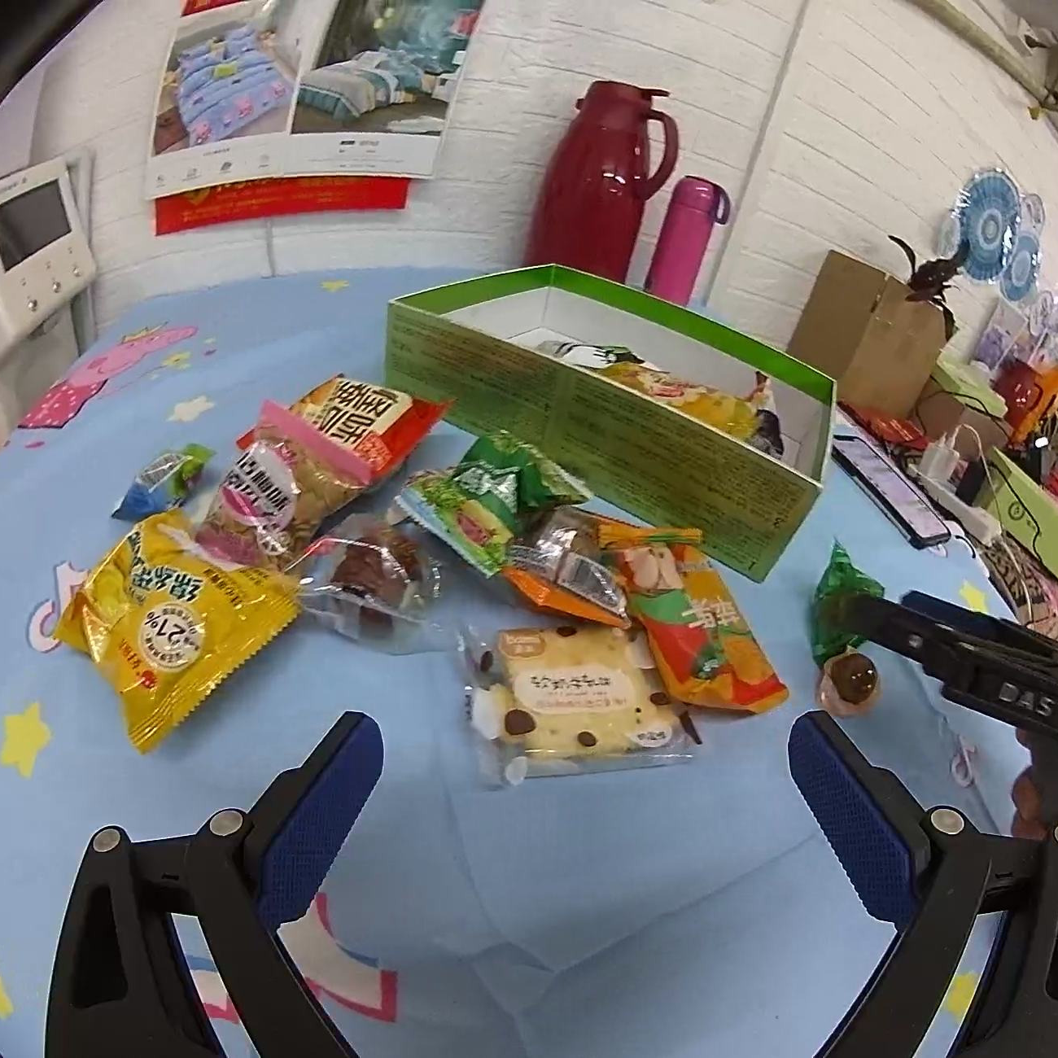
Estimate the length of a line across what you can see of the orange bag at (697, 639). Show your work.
Real size ≈ 9.1 cm
Edge pixels: (633, 530), (739, 710)
Apparent size = √((739 - 633)² + (710 - 530)²) = 209 px
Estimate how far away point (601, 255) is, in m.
0.51
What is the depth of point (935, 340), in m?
0.69
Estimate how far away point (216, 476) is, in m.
0.23
